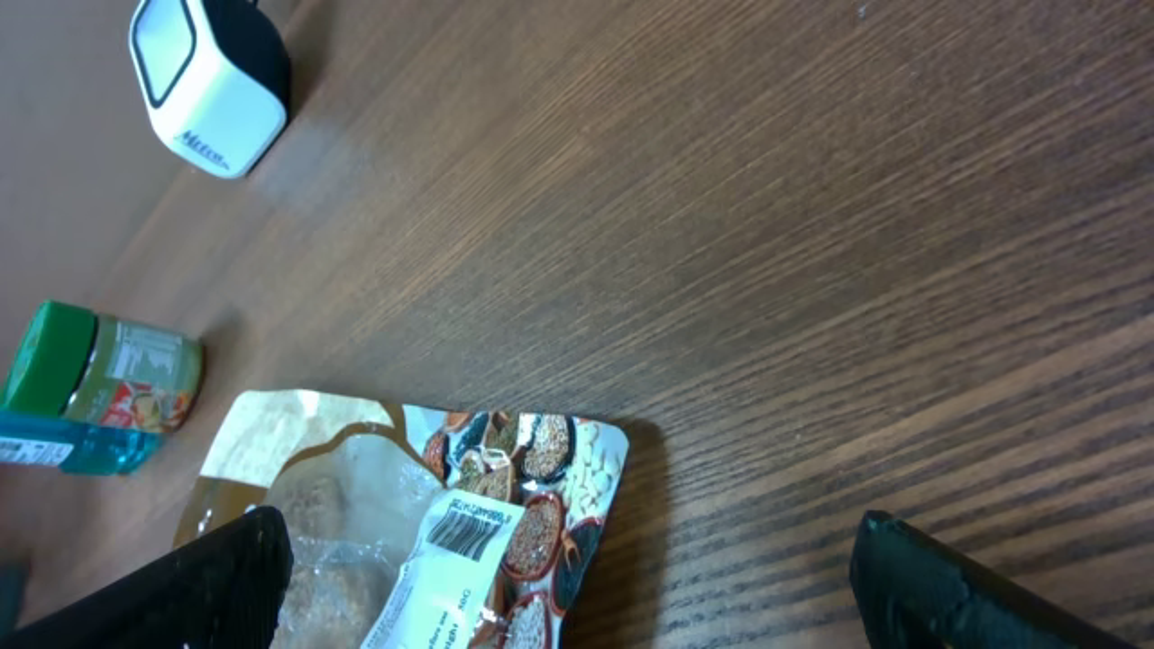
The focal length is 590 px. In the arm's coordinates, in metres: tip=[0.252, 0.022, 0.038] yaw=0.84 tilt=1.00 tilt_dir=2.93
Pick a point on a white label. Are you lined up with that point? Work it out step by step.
White label: at (471, 521)
Going straight down, the gripper lands at: (712, 546)
Error right in the picture ≈ -0.065 m
Error up in the picture ≈ 0.006 m
Picture right, in the arm's axes = (cos(yaw), sin(yaw)) = (cos(0.84), sin(0.84)) = (0.667, 0.745)
Picture up, in the arm's axes = (-sin(yaw), cos(yaw)) = (-0.745, 0.667)
Move = error right × picture right + error up × picture up = -0.065 × (0.667, 0.745) + 0.006 × (-0.745, 0.667) = (-0.048, -0.044) m
New position = tip + move = (0.252, 0.022) + (-0.048, -0.044) = (0.204, -0.022) m
Length of the move = √((-0.048)² + (-0.044)²) = 0.065 m
Lined up (within 0.02 m)? 0.065 ≥ 0.02, so no
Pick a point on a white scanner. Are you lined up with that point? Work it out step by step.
White scanner: at (206, 45)
Going straight down, the gripper lands at: (712, 546)
Error right in the picture ≈ -0.297 m
Error up in the picture ≈ 0.302 m
Picture right, in the arm's axes = (cos(yaw), sin(yaw)) = (cos(0.84), sin(0.84)) = (0.667, 0.745)
Picture up, in the arm's axes = (-sin(yaw), cos(yaw)) = (-0.745, 0.667)
Move = error right × picture right + error up × picture up = -0.297 × (0.667, 0.745) + 0.302 × (-0.745, 0.667) = (-0.423, -0.020) m
New position = tip + move = (0.252, 0.022) + (-0.423, -0.020) = (-0.171, 0.002) m
Length of the move = √((-0.423)² + (-0.020)²) = 0.423 m
Lined up (within 0.02 m)? 0.423 ≥ 0.02, so no
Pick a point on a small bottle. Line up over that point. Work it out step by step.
Small bottle: at (105, 370)
Going straight down, the gripper lands at: (712, 546)
Error right in the picture ≈ -0.341 m
Error up in the picture ≈ 0.094 m
Picture right, in the arm's axes = (cos(yaw), sin(yaw)) = (cos(0.84), sin(0.84)) = (0.667, 0.745)
Picture up, in the arm's axes = (-sin(yaw), cos(yaw)) = (-0.745, 0.667)
Move = error right × picture right + error up × picture up = -0.341 × (0.667, 0.745) + 0.094 × (-0.745, 0.667) = (-0.297, -0.191) m
New position = tip + move = (0.252, 0.022) + (-0.297, -0.191) = (-0.045, -0.169) m
Length of the move = √((-0.297)² + (-0.191)²) = 0.353 m
Already lined up (within 0.02 m)? 0.353 ≥ 0.02, so no
